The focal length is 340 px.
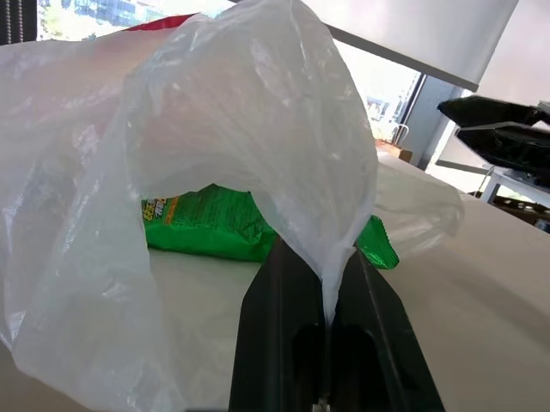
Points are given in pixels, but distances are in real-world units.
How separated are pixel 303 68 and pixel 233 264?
0.559 feet

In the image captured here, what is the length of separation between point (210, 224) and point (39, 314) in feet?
0.430

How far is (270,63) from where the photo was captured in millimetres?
94

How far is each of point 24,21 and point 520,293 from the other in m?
0.815

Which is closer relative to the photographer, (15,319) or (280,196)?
(280,196)

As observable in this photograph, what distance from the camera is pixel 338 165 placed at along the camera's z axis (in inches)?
3.23

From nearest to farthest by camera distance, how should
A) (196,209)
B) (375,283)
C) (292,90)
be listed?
(375,283) → (292,90) → (196,209)

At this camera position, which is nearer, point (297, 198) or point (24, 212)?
point (297, 198)

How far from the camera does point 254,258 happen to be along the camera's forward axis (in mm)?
245

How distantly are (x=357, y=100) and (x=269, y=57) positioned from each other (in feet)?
0.091

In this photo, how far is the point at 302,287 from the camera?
0.213ft

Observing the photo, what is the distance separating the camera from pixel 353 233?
0.072m

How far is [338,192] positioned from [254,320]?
0.112 ft

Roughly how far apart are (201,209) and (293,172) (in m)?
0.165

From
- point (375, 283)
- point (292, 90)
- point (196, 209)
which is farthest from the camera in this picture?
point (196, 209)

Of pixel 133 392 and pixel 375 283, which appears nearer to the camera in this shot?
pixel 375 283

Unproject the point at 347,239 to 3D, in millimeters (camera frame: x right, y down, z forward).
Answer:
(15, 7, 71)

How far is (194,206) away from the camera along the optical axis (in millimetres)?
236

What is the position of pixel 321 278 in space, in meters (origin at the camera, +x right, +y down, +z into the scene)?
(0.009, 0.014, 0.068)

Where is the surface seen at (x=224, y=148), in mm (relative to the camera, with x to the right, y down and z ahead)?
(-14, -16, 93)

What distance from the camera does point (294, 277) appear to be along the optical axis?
2.60 inches

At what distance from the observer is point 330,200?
0.247 ft

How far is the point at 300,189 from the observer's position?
0.255 ft
